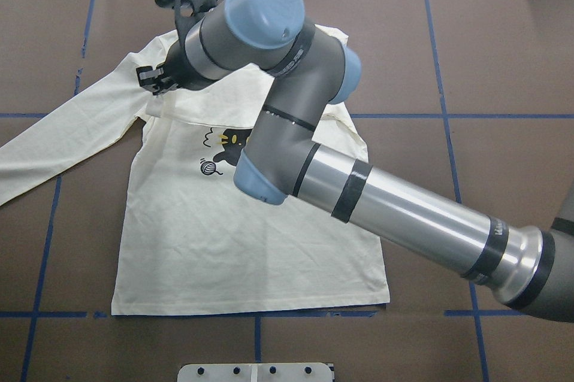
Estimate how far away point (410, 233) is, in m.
0.481
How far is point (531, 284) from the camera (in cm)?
44.1
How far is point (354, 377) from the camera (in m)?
0.721
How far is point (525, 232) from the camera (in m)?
0.471
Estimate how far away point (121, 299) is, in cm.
75.6
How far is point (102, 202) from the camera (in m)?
0.825
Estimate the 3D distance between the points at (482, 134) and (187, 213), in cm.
63.7
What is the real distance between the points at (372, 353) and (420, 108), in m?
0.506
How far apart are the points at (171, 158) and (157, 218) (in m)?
0.126
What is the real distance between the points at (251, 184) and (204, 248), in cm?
32.9
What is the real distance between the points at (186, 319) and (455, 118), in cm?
68.0
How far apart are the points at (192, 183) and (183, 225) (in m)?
0.086
